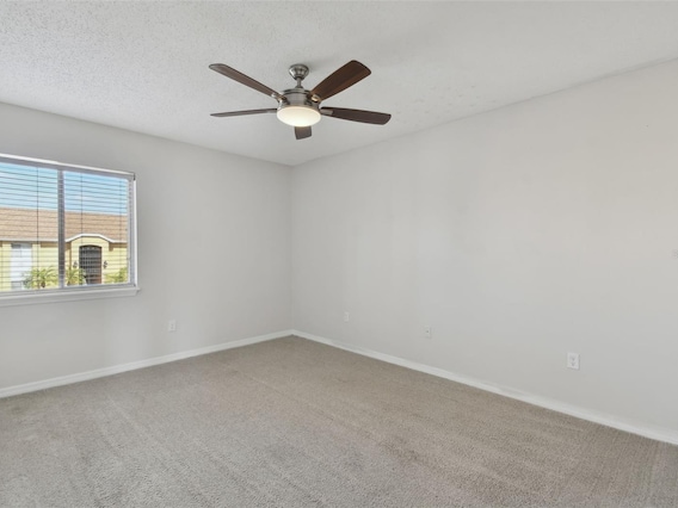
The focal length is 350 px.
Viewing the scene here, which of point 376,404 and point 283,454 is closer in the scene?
point 283,454

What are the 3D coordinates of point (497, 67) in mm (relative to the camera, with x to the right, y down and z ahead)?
(1055, -1248, 2373)

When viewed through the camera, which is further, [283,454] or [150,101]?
[150,101]

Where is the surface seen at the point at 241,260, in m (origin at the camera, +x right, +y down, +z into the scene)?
(-1.25, 0.08, 4.50)

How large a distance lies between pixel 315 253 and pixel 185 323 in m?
1.81

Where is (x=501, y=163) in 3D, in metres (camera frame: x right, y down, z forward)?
(1.39, -0.77, 3.04)

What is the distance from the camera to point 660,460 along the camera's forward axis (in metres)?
2.08

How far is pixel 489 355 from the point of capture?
3119 mm

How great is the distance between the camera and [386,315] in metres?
3.94

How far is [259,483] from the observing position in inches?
73.1

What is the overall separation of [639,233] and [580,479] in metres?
1.61

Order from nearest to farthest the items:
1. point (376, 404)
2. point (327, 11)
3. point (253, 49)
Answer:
1. point (327, 11)
2. point (253, 49)
3. point (376, 404)

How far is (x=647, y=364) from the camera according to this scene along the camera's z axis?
7.82ft

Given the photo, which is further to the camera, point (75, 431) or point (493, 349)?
point (493, 349)

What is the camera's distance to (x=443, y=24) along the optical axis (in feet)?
6.31

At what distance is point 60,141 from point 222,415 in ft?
9.24

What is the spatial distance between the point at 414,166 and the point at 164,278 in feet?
9.64

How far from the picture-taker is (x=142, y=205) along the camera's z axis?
12.0 ft

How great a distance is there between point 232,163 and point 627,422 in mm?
4451

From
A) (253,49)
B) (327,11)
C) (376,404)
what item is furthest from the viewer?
(376,404)

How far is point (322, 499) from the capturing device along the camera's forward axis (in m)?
1.74

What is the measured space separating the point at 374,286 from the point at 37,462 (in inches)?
121

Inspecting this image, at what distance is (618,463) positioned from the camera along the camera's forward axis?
6.75ft
